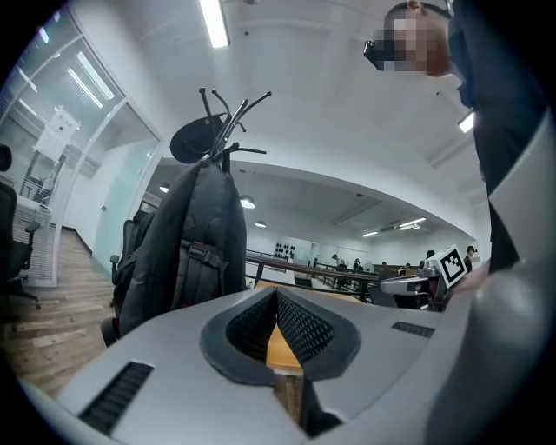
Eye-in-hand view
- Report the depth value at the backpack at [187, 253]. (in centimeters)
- 21.8 centimeters.
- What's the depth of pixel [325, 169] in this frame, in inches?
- 64.0 inches.
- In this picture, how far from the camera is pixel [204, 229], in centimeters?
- 25.0 centimeters.
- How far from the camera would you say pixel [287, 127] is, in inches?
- 73.8 inches.
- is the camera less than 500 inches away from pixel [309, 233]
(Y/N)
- Y.
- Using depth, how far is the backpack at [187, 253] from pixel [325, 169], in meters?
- 1.799 meters.
